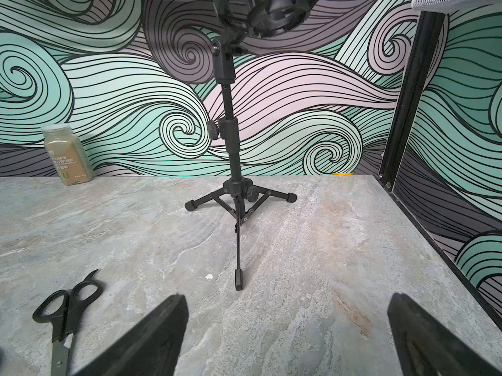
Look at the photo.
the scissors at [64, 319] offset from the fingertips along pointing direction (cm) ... 7.1
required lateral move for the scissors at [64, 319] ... left
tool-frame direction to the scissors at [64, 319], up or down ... down
